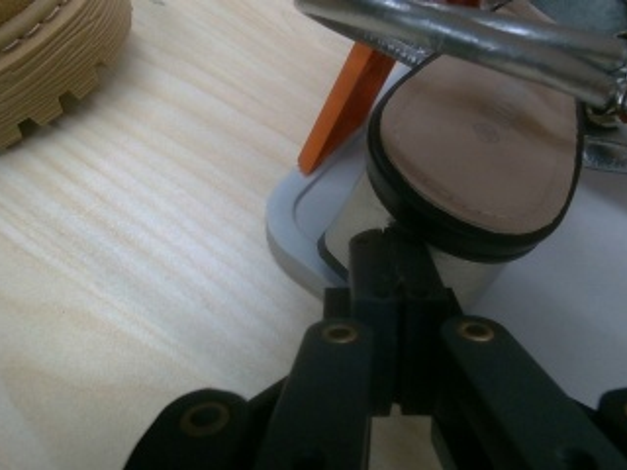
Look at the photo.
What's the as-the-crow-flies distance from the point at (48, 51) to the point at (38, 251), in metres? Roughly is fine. 0.07 m
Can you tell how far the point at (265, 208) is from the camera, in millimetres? 165 mm
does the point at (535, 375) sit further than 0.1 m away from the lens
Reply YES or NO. NO
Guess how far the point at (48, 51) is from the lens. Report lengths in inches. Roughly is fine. 6 in
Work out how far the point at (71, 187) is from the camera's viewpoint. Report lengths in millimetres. 163 mm
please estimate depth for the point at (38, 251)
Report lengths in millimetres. 151 mm
